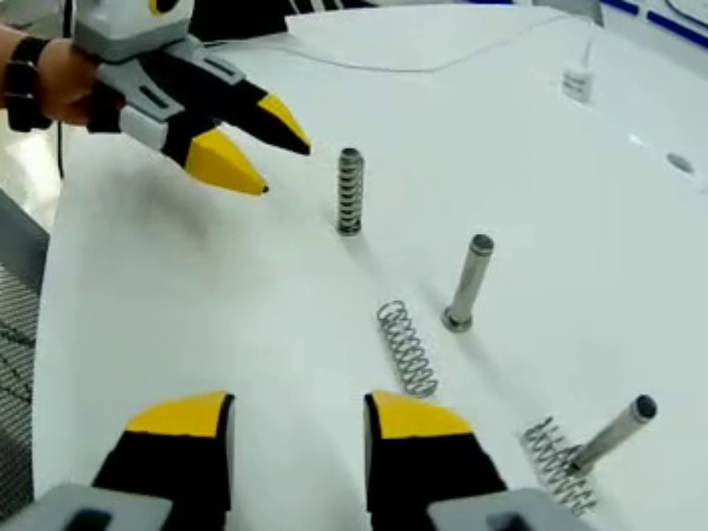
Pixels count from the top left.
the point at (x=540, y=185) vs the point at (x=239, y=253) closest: the point at (x=239, y=253)
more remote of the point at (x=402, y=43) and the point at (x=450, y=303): the point at (x=402, y=43)
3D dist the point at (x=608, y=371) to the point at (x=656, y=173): 0.264 m
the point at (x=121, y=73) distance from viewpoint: 0.208 m
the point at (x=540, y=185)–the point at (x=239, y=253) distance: 0.241 m
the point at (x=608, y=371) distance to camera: 0.200 m
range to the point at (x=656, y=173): 0.344 m
